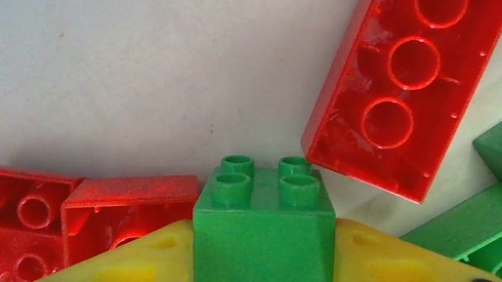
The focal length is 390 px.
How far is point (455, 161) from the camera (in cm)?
11.7
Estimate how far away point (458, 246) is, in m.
0.099
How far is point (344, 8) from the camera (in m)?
0.112
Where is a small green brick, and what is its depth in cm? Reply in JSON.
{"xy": [263, 242], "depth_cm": 8.3}
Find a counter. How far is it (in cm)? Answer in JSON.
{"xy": [160, 13], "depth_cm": 11.3}
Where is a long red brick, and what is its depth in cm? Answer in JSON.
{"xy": [414, 57], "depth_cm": 9.5}
